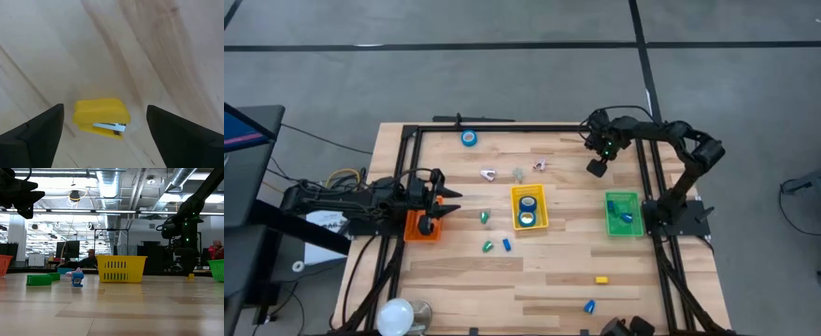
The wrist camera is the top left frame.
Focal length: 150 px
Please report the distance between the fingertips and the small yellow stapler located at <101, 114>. 14 millimeters
